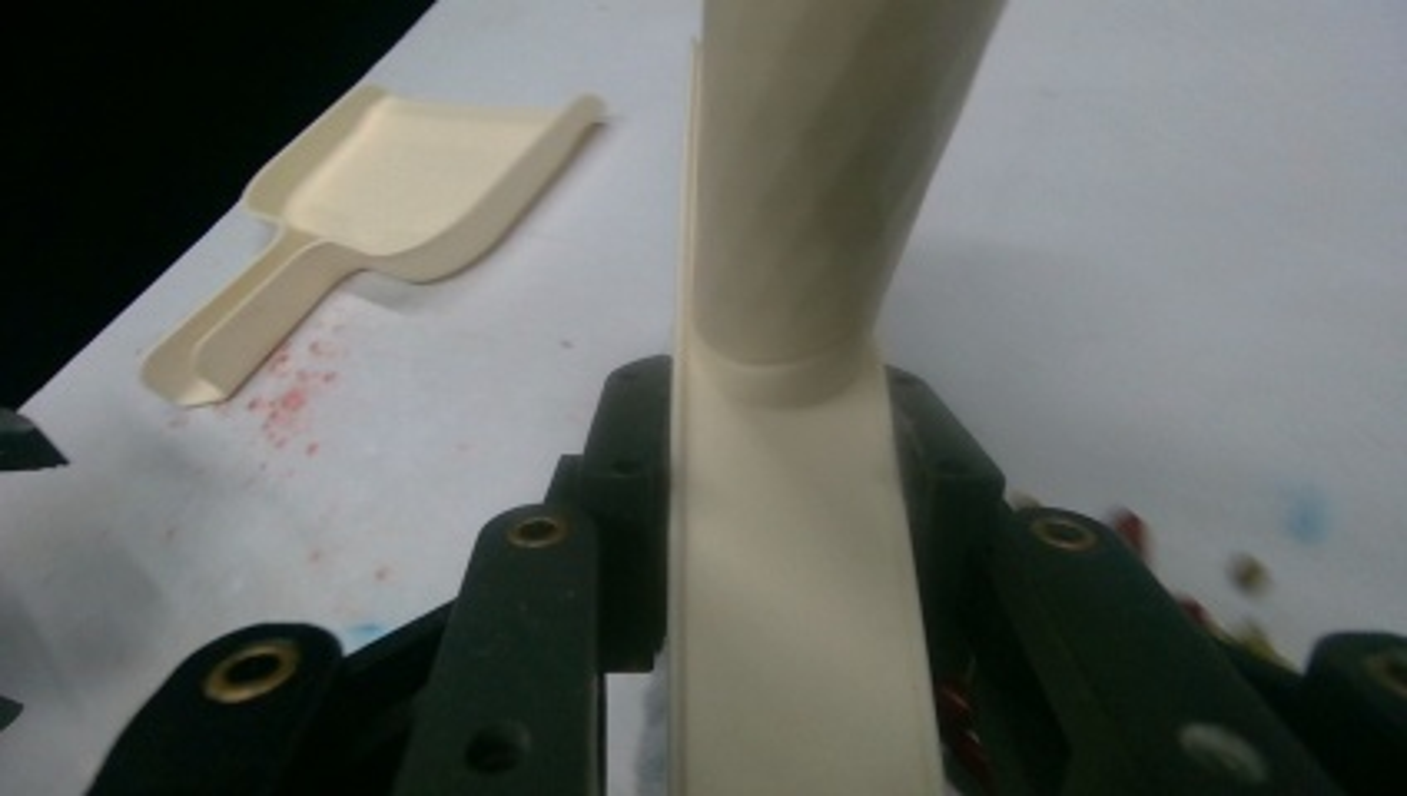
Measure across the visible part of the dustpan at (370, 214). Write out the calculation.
Real span ≈ 18.3 cm
Edge pixels: (163, 395), (493, 107)
Apparent span = √((493 − 163)² + (395 − 107)²) = 438 px
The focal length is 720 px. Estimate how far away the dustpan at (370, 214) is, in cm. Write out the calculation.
Depth = focal length × real span ÷ apparent span = 720 × 18.3 ÷ 438 = 30.1 cm
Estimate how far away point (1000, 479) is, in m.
0.079
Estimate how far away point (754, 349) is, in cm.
9.3
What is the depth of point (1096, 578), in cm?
6.5
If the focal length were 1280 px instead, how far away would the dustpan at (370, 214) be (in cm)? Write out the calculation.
Depth = focal length × real span ÷ apparent span = 1280 × 18.3 ÷ 438 = 53.5 cm
